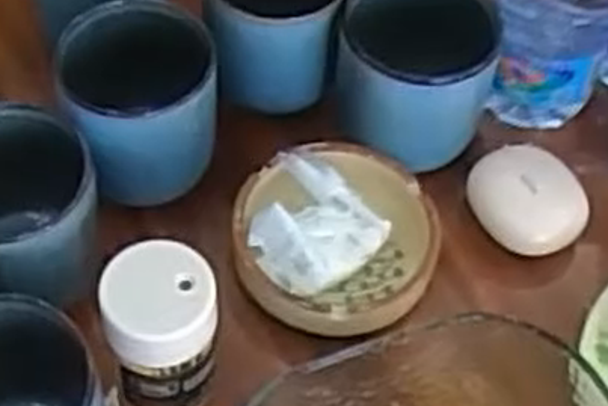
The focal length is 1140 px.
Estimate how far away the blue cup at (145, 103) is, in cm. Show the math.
Endpoints: (136, 0), (136, 208)
Physical span ~ 11.1 cm
Apparent span = 208 - 0 = 208 px
Depth = focal length * physical span / apparent span = 1140 * 11.1 / 208 = 60.8 cm
